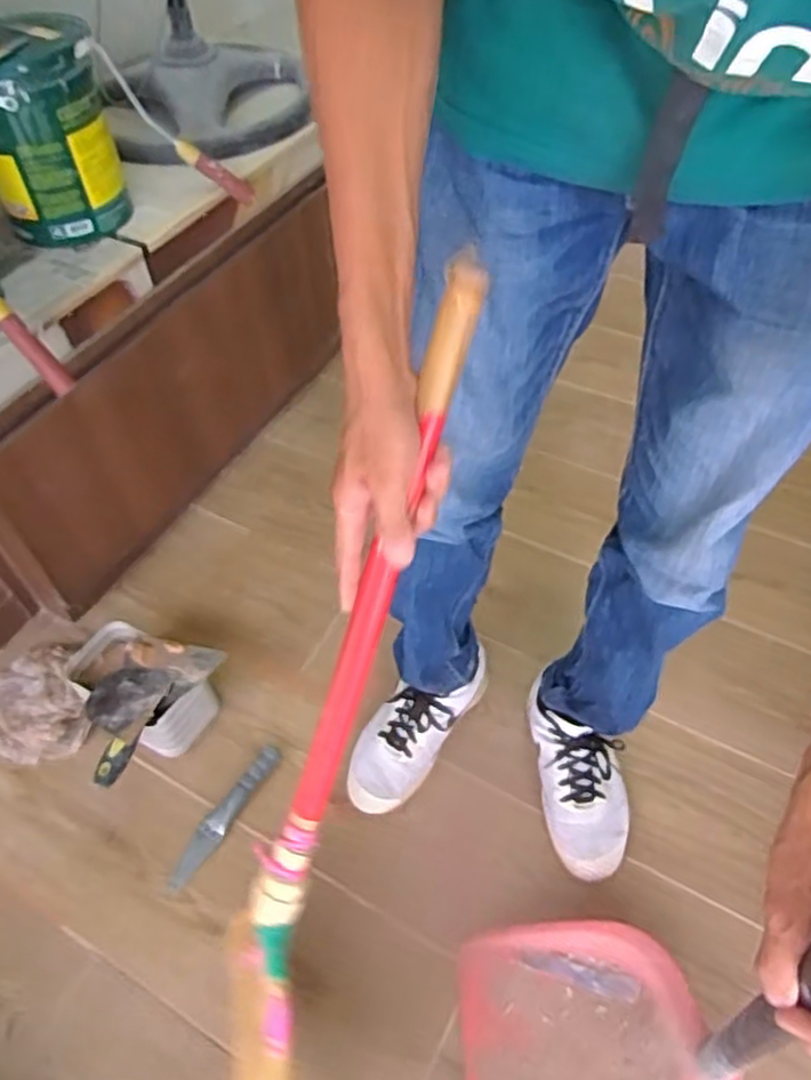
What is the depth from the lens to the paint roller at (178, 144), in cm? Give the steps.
Opposite edges: (79, 44), (249, 204)
Physical size across the line of sight ≈ 31.8 cm
Size in the image = √((249 − 79)² + (204 − 44)²) = 233 px
Focal length ≈ 750 px
Depth = focal length × physical size / size in the image = 750 × 31.8 / 233 = 102.4 cm
